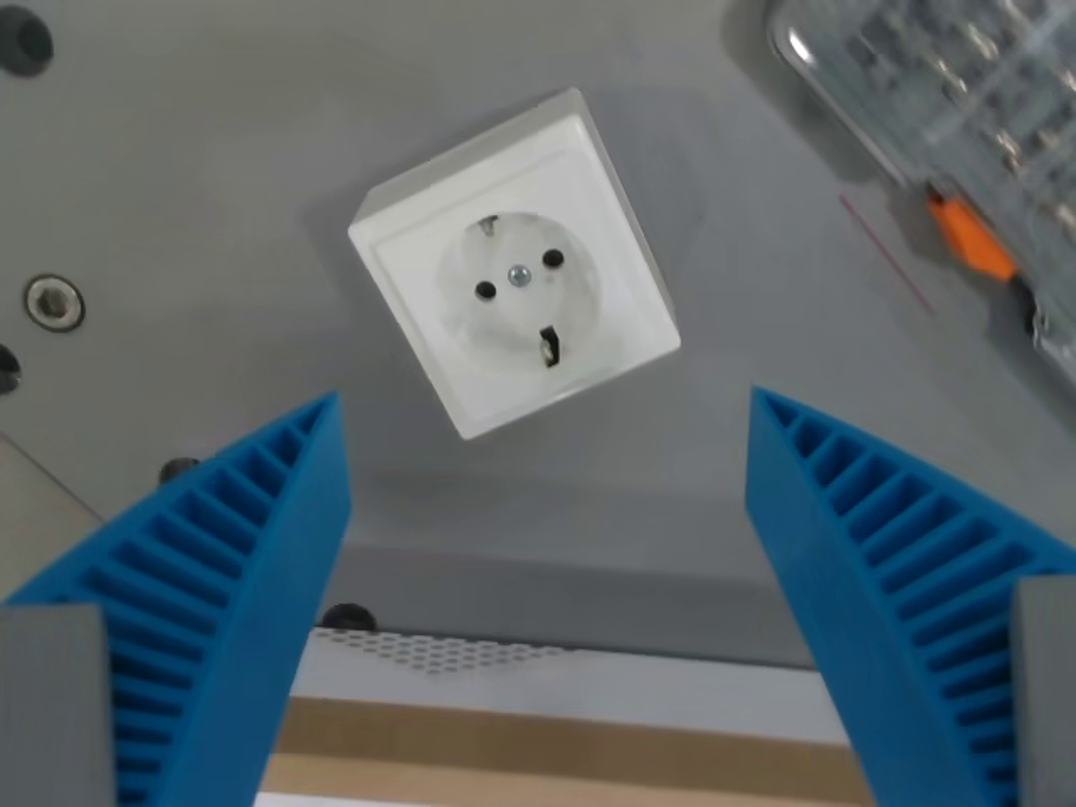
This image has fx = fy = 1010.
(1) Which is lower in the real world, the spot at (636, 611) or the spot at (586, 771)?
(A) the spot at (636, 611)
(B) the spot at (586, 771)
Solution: A
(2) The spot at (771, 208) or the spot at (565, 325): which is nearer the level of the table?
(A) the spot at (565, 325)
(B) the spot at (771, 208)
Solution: B
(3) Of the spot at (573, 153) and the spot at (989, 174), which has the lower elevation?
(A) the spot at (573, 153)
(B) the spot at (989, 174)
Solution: B
